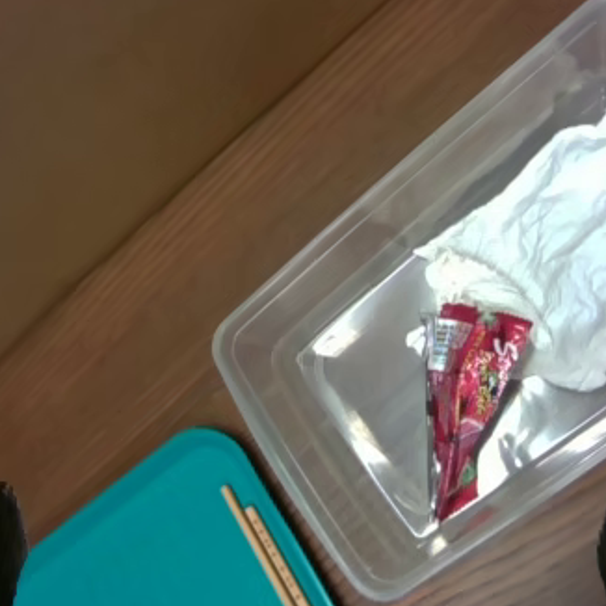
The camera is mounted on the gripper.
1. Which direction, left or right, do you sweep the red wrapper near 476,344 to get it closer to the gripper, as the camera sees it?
left
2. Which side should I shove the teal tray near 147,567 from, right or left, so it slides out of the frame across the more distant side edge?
left
